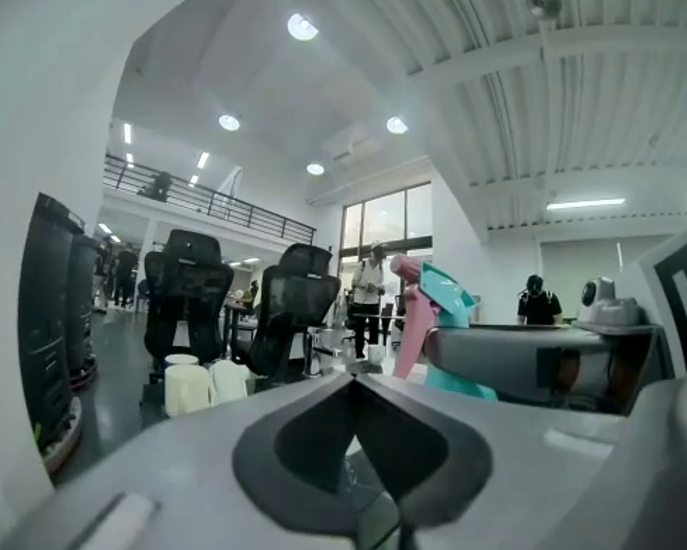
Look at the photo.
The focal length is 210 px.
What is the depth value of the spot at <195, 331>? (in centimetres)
Approximately 111.3 cm.
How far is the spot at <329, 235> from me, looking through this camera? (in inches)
It's about 282.1 in away.
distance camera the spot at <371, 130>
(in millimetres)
Around 4494 mm.
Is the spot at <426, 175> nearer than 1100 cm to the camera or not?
Yes.
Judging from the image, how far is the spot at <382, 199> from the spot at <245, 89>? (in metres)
Estimated: 4.732 m.
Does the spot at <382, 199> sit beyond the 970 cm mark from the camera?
No.
